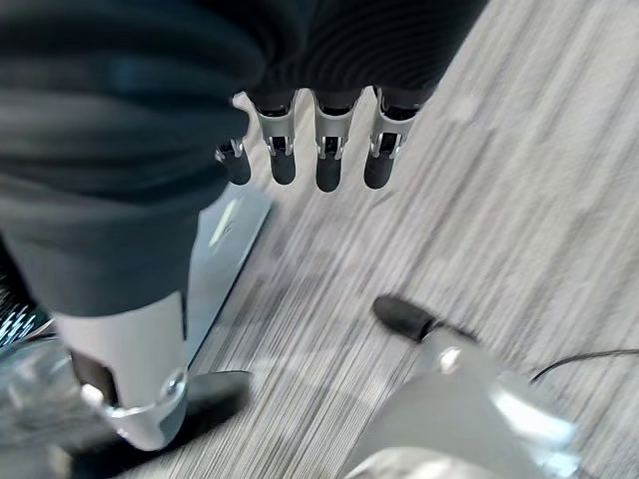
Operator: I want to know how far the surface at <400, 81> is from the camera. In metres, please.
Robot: 0.082 metres
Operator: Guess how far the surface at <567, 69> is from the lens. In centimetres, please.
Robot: 54.2 centimetres
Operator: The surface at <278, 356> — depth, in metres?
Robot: 0.701 metres
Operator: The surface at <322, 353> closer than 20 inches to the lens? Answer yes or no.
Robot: No
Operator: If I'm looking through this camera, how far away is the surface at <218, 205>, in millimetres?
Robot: 554 millimetres
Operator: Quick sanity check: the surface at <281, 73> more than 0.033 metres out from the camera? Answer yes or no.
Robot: Yes
